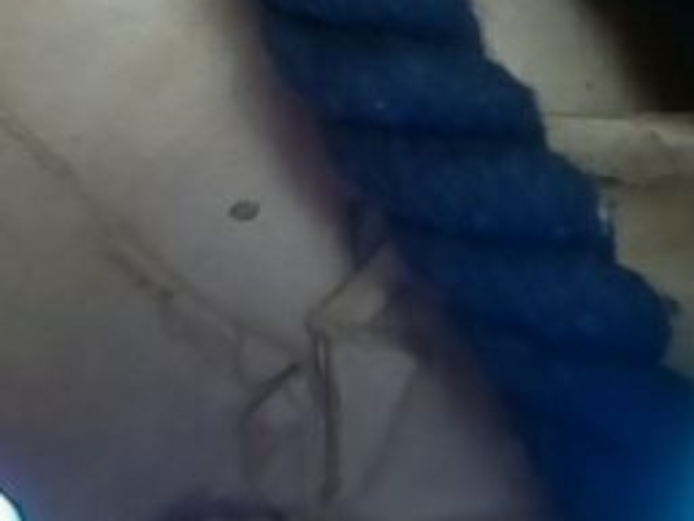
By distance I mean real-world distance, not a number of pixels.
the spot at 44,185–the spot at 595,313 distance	6.0cm
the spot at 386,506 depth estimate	10.9cm
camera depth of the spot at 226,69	10.0cm
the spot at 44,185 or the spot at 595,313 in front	the spot at 595,313
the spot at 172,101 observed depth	10.0cm
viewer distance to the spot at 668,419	8.3cm
